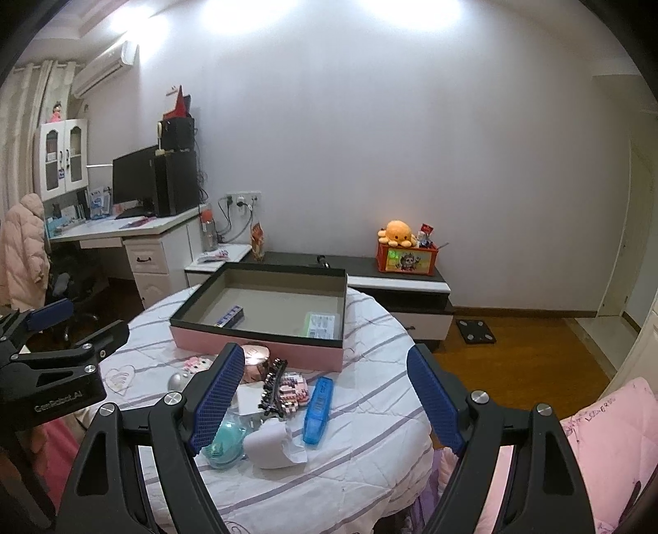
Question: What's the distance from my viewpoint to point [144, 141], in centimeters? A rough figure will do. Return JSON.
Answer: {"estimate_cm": 131}

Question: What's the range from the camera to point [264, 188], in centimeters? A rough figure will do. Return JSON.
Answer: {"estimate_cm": 145}

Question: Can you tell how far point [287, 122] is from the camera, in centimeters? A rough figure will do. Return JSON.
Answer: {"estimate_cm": 125}

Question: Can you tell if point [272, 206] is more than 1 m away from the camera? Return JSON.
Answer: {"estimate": true}

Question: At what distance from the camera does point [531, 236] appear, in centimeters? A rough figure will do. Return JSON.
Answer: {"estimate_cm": 139}

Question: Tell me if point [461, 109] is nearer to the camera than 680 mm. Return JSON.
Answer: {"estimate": false}

